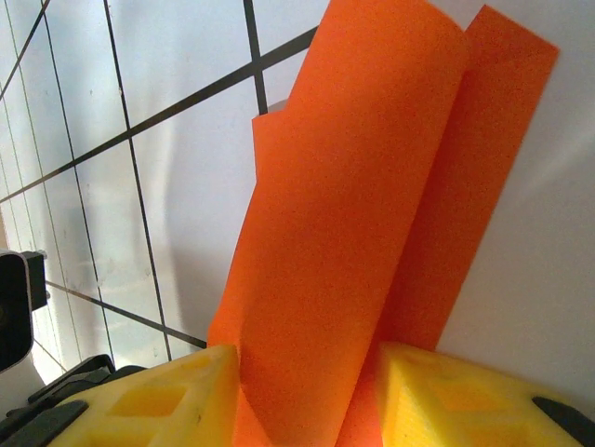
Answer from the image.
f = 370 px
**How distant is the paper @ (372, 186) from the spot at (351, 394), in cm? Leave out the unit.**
5.0

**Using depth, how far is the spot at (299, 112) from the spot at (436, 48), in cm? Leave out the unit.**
3.1

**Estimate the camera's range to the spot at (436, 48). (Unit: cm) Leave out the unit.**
6.5

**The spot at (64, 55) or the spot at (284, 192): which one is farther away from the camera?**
spot at (64, 55)

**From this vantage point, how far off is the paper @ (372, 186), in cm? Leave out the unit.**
7.5

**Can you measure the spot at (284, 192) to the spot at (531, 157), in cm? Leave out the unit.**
5.0

